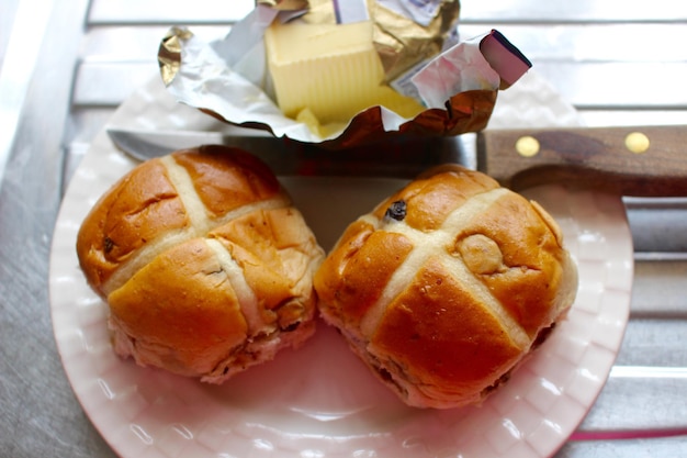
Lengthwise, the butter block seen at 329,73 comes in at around 60 mm.
